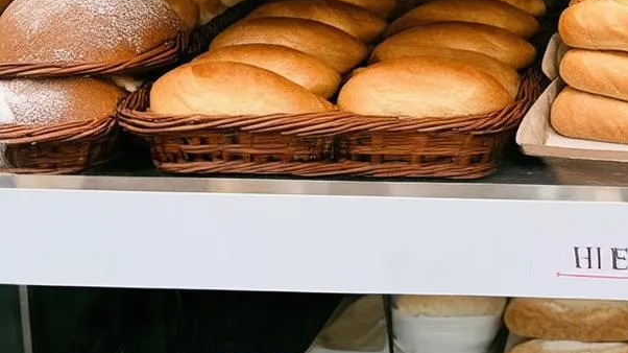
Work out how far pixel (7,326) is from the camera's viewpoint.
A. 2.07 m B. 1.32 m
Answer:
A
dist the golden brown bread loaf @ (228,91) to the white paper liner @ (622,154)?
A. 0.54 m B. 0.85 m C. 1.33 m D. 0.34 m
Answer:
D
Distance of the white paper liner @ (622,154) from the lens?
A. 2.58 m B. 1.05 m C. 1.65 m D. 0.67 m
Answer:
C
